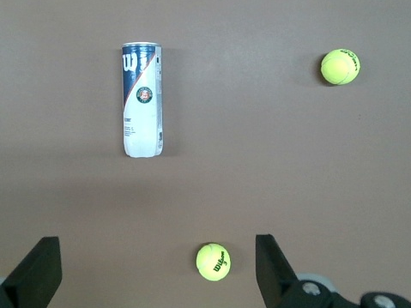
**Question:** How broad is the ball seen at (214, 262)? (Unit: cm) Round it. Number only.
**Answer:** 7

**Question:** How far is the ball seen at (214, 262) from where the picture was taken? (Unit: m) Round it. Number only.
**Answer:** 0.63

